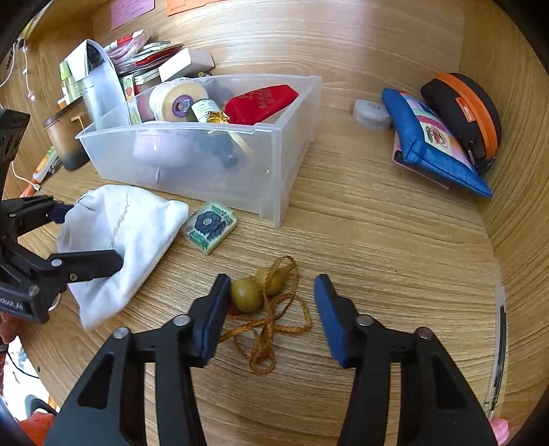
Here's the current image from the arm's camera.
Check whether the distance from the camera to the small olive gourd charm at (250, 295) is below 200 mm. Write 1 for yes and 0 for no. 1
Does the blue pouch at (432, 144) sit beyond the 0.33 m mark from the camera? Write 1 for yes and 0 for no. 0
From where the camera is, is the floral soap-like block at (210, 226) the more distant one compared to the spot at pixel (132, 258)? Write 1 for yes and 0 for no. 1
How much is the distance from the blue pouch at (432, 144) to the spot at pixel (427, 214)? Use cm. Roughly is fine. Close to 7 cm.
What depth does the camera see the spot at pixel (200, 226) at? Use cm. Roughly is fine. Close to 14 cm.
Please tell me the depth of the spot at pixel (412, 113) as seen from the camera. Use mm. 172 mm, roughly.
